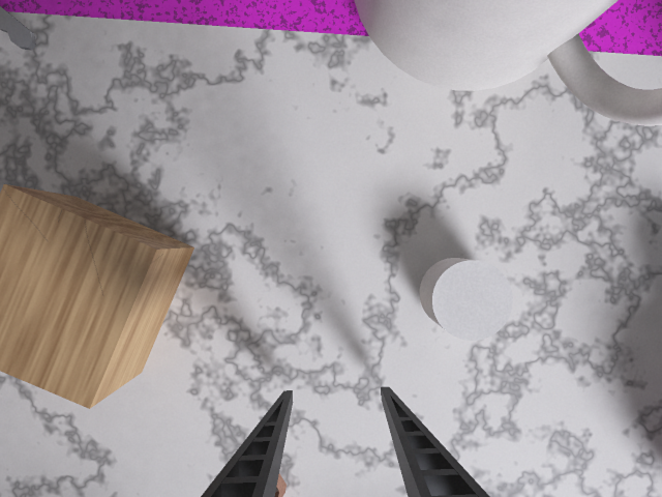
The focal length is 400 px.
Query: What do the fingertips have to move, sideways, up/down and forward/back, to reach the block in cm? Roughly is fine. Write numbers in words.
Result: eight centimetres to the left, four centimetres up, two centimetres back
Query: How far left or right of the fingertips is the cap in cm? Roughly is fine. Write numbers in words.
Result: four centimetres to the right
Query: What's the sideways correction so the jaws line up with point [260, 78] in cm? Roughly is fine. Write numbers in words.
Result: three centimetres to the left
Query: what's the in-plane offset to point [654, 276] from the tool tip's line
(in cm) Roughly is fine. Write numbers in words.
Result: twelve centimetres to the right, four centimetres up
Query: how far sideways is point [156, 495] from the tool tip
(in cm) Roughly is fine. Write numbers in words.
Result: seven centimetres to the left
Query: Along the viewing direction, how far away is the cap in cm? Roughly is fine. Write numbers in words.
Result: thirteen centimetres
